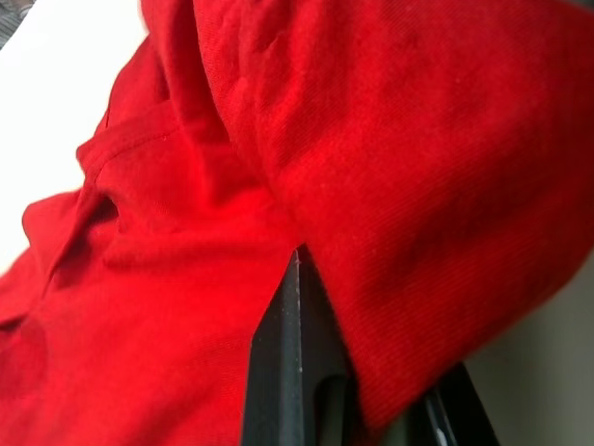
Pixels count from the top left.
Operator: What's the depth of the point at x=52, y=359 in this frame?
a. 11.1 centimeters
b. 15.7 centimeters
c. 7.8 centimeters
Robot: b.
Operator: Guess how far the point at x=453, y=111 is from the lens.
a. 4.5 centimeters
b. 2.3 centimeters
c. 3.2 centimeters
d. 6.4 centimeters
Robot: d.
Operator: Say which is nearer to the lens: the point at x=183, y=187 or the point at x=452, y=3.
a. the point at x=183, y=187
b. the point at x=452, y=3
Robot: b.
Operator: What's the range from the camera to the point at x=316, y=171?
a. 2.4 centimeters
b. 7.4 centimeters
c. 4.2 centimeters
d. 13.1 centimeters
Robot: b.
